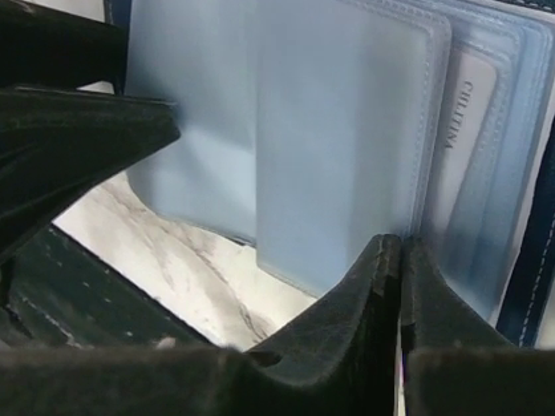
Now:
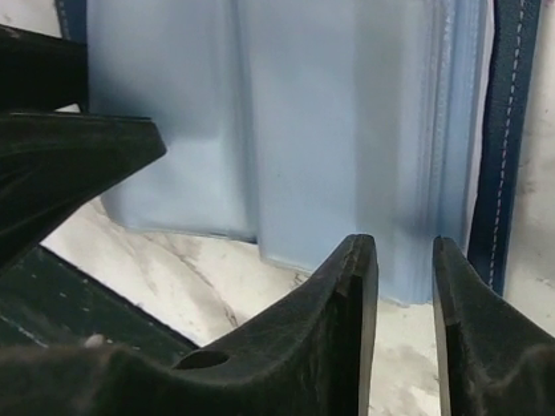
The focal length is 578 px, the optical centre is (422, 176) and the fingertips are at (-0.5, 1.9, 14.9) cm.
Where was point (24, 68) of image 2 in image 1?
[50, 47]
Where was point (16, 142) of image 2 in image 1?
[18, 117]
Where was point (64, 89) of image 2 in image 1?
[93, 70]
